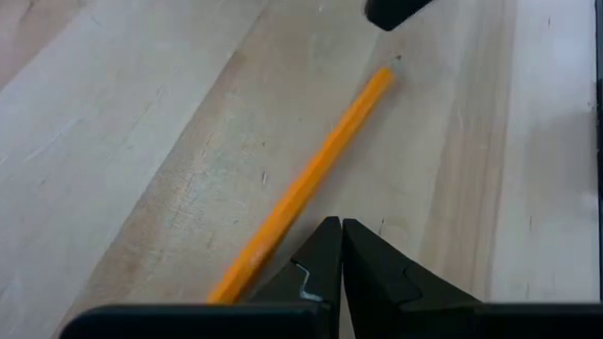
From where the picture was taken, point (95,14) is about 9.9 centimetres away.
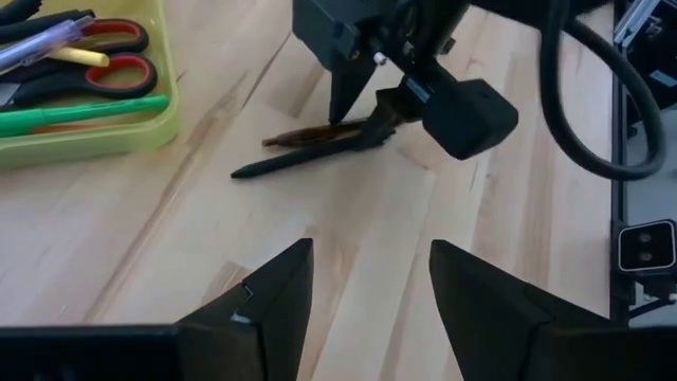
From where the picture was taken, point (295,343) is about 8.2 centimetres away.
